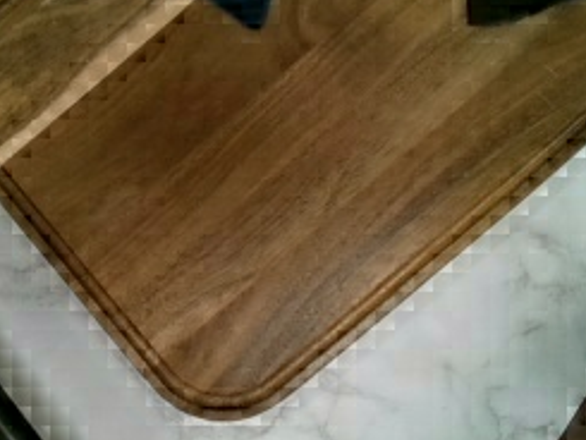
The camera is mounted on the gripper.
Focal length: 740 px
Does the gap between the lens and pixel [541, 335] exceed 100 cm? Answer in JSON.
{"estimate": false}
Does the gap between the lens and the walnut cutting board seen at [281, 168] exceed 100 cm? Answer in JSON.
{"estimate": false}
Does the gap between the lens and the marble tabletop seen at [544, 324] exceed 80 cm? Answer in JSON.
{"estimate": false}
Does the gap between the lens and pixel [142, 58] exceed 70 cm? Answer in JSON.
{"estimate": false}
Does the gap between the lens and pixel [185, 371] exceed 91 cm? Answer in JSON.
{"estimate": false}
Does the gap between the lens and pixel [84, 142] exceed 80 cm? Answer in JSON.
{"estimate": false}
